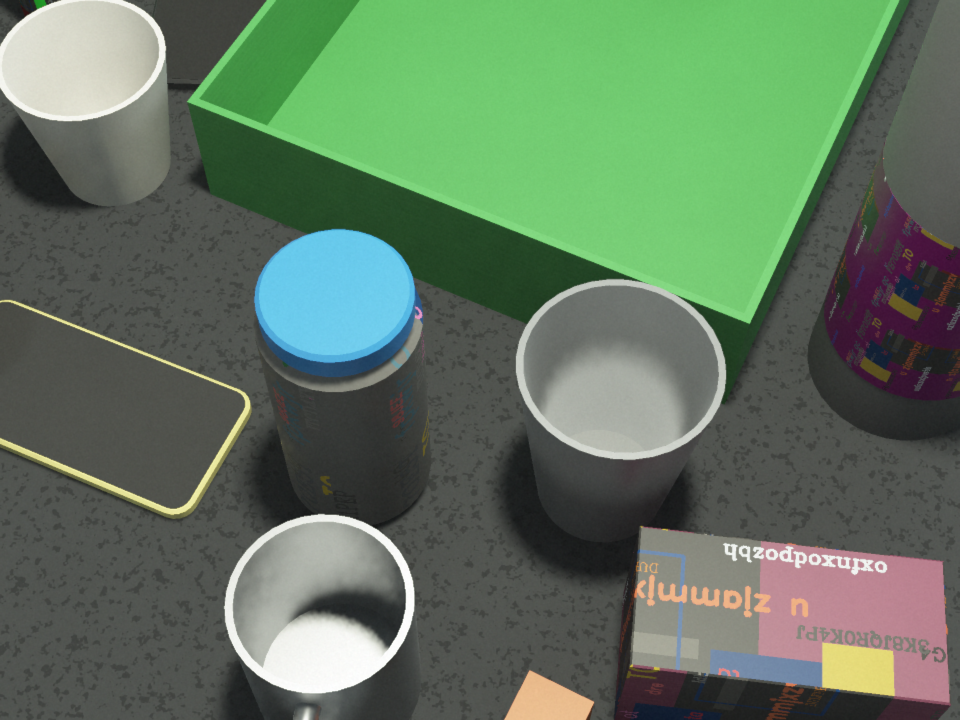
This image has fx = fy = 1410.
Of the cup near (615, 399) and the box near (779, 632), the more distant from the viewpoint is the cup.
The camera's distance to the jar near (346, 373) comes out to 54.8cm.
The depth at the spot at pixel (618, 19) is 83.7cm.
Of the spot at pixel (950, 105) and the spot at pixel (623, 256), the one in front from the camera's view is the spot at pixel (950, 105).
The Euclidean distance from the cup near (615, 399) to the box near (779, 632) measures 15.1cm.
